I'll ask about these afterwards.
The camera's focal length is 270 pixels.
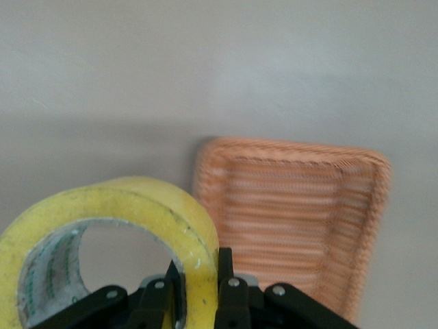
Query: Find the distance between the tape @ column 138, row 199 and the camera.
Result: 120 millimetres.
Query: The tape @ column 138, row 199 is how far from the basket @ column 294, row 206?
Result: 311 millimetres.
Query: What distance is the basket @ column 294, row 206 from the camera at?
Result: 391 millimetres.
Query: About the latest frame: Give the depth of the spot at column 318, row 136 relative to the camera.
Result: 372 millimetres.
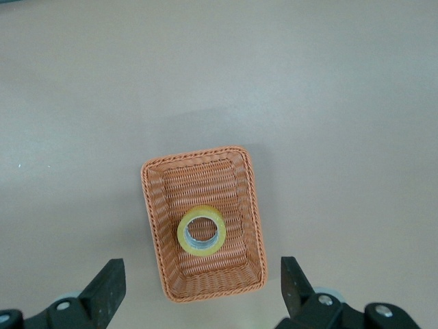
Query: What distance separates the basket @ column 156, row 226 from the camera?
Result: 601 millimetres.
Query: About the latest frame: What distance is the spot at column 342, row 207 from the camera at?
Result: 646 millimetres.
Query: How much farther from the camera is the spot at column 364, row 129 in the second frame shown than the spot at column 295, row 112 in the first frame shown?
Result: 263 millimetres.
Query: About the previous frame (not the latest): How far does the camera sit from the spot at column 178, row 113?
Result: 360 millimetres.
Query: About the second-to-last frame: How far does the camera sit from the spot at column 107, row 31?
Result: 336 millimetres.
